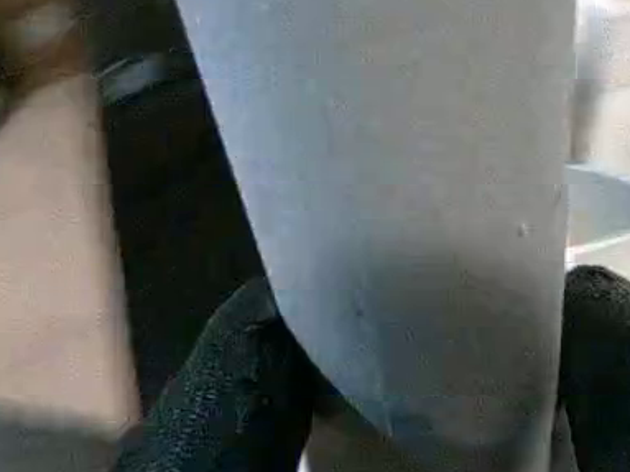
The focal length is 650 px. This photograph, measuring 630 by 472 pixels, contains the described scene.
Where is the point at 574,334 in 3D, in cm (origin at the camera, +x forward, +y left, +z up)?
(8.4, -3.5, -1.3)

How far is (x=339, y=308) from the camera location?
72 mm

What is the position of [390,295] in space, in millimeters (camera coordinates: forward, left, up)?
(68, -8, -6)

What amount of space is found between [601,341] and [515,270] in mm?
22

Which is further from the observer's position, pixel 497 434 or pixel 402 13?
pixel 497 434

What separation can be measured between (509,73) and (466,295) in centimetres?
2.4

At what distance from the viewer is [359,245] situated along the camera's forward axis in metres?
0.066

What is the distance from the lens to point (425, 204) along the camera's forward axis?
0.201ft

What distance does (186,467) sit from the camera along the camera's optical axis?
0.068 metres

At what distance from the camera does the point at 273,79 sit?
0.191ft

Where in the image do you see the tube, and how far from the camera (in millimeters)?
(382,89), 55 millimeters

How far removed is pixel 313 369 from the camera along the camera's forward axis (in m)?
0.083

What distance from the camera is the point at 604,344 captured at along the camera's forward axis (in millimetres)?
79

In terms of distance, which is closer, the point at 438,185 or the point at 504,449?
the point at 438,185

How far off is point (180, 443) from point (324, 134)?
0.037m

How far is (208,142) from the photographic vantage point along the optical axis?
303mm
